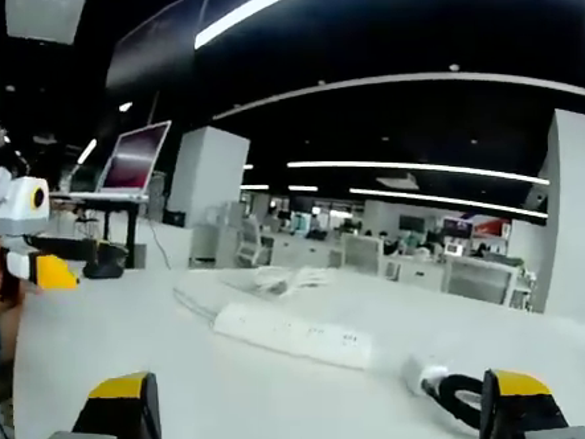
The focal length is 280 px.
By how much does the camera's distance to the surface at (x=241, y=35) exceed its distance to the surface at (x=410, y=427)?

2.40 meters.

Depth-wise, the surface at (x=526, y=202) or the surface at (x=144, y=161): which comes first?

The surface at (x=144, y=161).

At what distance from the camera does the surface at (x=393, y=234) appear?

4.56 meters.

How much is the distance from the surface at (x=241, y=35) to the surface at (x=526, y=202)?

5.23 meters.

Tell me the distance from the camera to the surface at (x=508, y=168).

3.55 meters.

Estimate the camera's range to the surface at (x=275, y=364).

0.29 meters.

